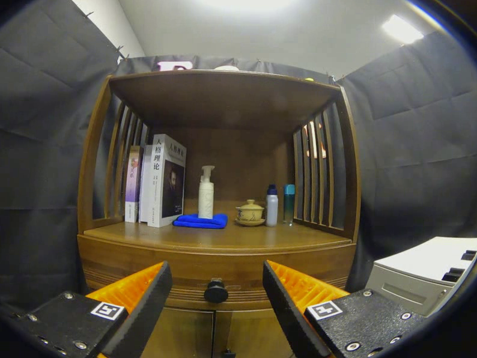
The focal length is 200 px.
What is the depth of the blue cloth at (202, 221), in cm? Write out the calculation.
Real size ≈ 13.9 cm
Edge pixels: (173, 221), (227, 221)
Apparent size = 227 - 173 = 54 px
Depth = focal length × real size / apparent size = 200 × 13.9 / 54 = 51.5 cm
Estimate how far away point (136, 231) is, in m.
0.38
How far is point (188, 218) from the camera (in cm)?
49.2
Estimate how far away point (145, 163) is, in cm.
51.0
